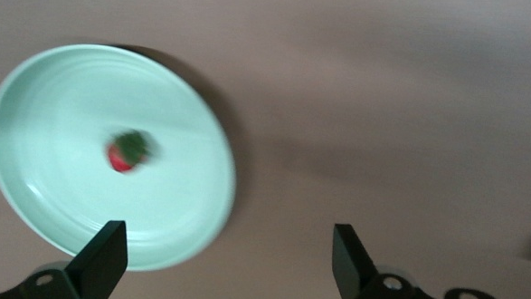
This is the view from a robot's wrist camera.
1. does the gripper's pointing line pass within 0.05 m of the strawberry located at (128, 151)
No
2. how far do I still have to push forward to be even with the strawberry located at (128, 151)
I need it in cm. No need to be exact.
Along where the gripper points, the separation between its tips and the strawberry located at (128, 151) is 11 cm.
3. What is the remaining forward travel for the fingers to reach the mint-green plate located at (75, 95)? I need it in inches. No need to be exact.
Measured along the approach axis, the fingertips are short of the mint-green plate located at (75, 95) by 5 in.
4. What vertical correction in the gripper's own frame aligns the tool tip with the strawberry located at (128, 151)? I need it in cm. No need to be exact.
The gripper's vertical error to the strawberry located at (128, 151), expressed in its own frame, is 2 cm up.
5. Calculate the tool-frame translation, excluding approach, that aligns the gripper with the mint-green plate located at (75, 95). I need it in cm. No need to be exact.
In gripper coordinates, pointing the fingers straight at the mint-green plate located at (75, 95) calls for a shift of 13 cm to the left and 6 cm up.
